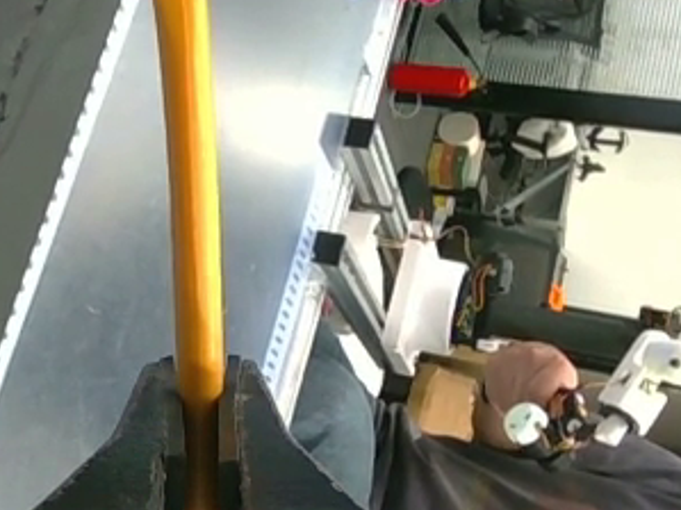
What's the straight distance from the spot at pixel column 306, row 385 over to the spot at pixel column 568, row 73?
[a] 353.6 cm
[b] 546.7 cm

[a] 353.6 cm

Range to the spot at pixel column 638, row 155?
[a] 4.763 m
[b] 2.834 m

[a] 4.763 m

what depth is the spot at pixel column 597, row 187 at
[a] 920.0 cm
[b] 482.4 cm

[b] 482.4 cm

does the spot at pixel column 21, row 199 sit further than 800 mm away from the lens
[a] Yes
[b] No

[b] No

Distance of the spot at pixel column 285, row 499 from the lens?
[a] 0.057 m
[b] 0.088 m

[b] 0.088 m

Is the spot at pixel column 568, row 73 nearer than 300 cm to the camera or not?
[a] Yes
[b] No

[b] No

